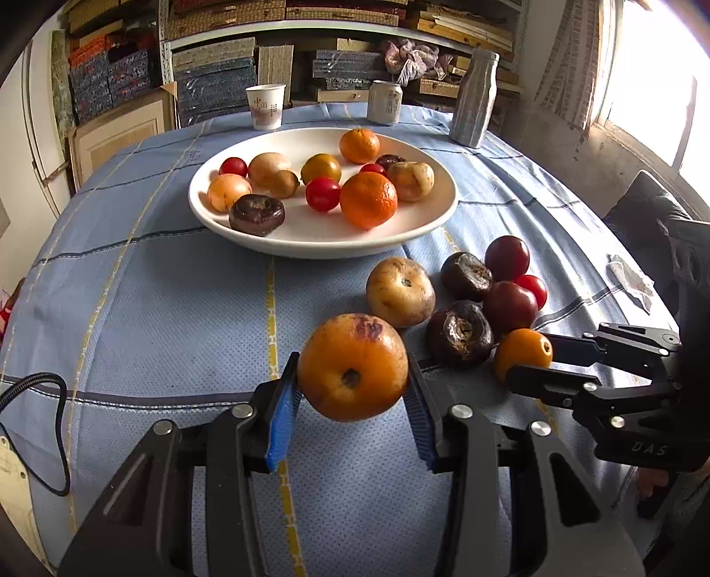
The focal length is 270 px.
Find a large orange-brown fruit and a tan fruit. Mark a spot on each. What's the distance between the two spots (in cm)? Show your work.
Large orange-brown fruit: at (353, 366), depth: about 9.2 cm
Tan fruit: at (400, 291), depth: about 15.4 cm
Difference across the image: about 3.8 cm
Depth difference = 15.4 - 9.2 = 6.2 cm
Total distance = sqrt(difference across the image^2 + depth difference^2) = sqrt(3.8^2 + 6.2^2) = 7.3 cm
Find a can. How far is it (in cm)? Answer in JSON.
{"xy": [385, 102], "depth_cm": 42.0}
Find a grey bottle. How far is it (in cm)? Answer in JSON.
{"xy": [475, 98], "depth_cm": 36.8}
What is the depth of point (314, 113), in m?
0.48
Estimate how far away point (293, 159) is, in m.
0.30
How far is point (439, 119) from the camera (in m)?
0.54
